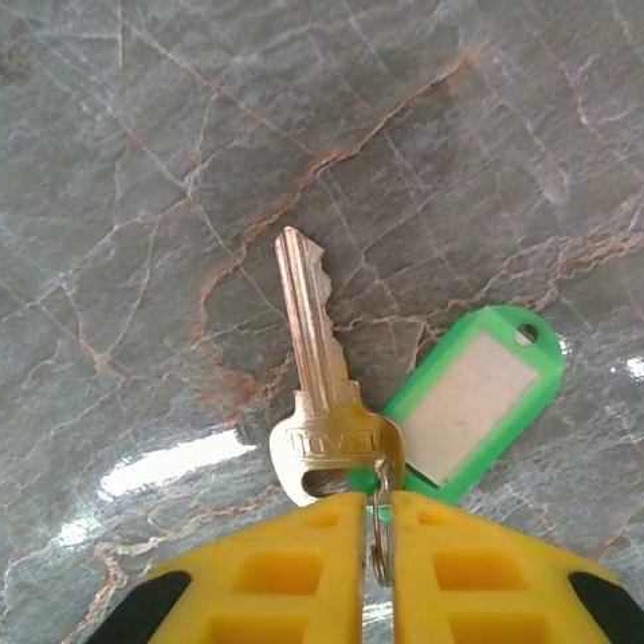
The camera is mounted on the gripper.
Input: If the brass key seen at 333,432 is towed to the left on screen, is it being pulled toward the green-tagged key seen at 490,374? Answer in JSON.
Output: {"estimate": "no"}
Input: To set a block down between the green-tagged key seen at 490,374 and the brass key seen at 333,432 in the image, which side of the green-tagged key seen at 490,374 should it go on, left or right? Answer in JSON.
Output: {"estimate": "left"}
